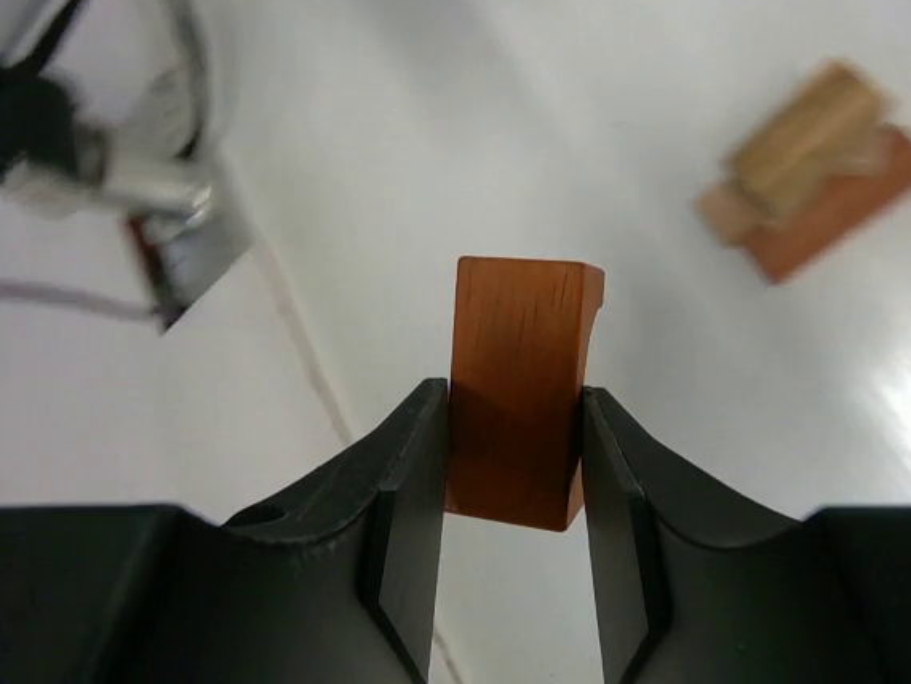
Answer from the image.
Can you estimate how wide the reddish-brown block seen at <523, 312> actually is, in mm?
Somewhere near 29 millimetres.
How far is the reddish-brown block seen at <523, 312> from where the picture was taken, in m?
0.139 metres, roughly.
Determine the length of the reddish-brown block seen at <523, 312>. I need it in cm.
Somewhere around 5.8 centimetres.
